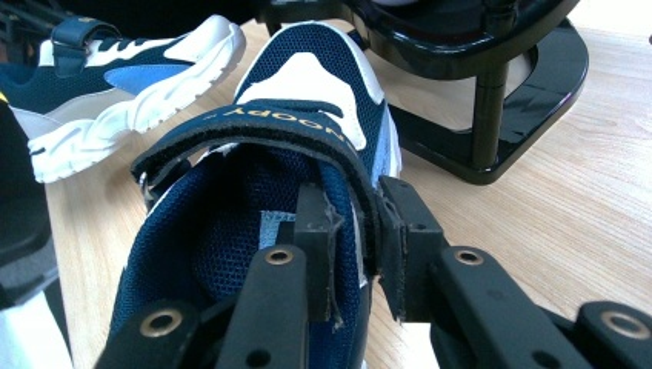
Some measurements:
Query: I'd like to know which is nearer the camera: the surface at (352, 265) or the surface at (552, 168). Tell me briefly.
Result: The surface at (352, 265) is closest.
Query: Please give distance of the surface at (352, 265) from the surface at (395, 329). I need it in mm. Tell me briefly.
Result: About 117 mm apart.
Query: distance from camera to the surface at (563, 212)? I need it in mm. Tell me briefly.
Result: Its depth is about 204 mm.
Query: Measure how far the surface at (552, 168) and the surface at (42, 89) are from each other. I need it in mm. Tell me briefly.
Result: I get 385 mm.
Query: Which lies at the greater depth: the surface at (395, 329) or the surface at (42, 89)? Tell me briefly.
Result: Probably the surface at (42, 89).
Query: Work out how far the surface at (31, 252) is from the camera's viewpoint. I need it in mm. Tell me briefly.
Result: It's about 367 mm away.
Query: what is distance between the surface at (422, 149) and the surface at (31, 252)
I need it in mm. Tell me briefly.
Result: Roughly 428 mm in a straight line.
